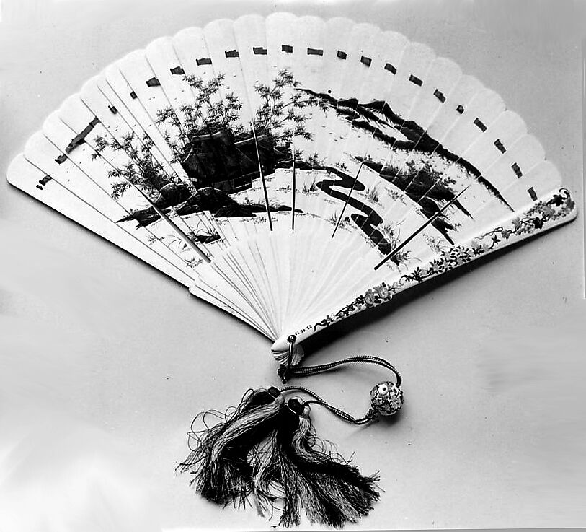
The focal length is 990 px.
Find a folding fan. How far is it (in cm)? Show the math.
Pixel: (293, 169)
Opposite edges: (21, 156), (570, 195)
Span in the image = sqrt((570 - 21)^2 + (195 - 156)^2) = 550 px
True span: about 45.4 cm
Distance = focal length * true span / span in the image = 990 * 45.4 / 550 = 81.7 cm
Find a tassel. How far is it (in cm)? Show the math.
Pixel: (287, 454)
Opposite edges: (181, 471), (400, 406)
Span in the image = sqrt((400 - 181)^2 + (471 - 406)^2) = 228 px
True span: about 18.2 cm
Distance = focal length * true span / span in the image = 990 * 18.2 / 228 = 79.0 cm
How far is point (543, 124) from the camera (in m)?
0.834
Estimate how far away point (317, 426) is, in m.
0.809
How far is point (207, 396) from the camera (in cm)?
81.3
